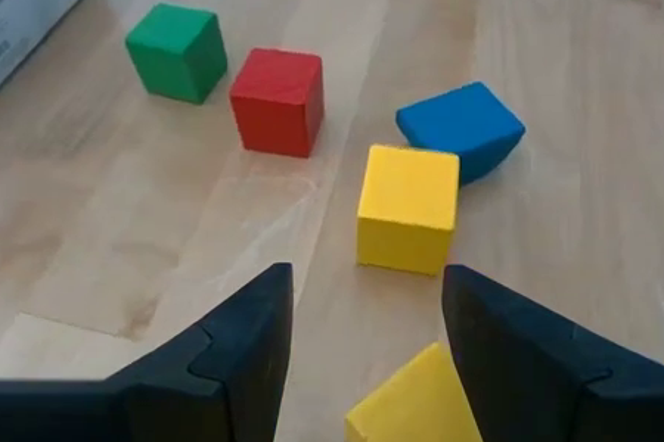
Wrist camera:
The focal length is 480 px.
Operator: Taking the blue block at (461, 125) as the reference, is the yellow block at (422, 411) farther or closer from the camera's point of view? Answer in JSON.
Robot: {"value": "closer"}
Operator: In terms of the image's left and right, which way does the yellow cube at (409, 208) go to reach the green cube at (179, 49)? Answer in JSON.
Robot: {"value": "left"}
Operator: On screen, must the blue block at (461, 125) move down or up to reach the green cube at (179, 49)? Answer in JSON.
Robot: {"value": "up"}
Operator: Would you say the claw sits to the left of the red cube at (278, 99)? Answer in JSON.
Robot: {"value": false}
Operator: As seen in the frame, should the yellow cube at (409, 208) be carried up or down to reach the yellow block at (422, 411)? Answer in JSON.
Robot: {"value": "down"}
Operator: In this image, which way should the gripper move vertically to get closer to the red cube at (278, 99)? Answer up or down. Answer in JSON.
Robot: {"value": "up"}
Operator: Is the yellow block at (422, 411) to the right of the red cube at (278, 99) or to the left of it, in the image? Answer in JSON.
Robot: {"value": "right"}
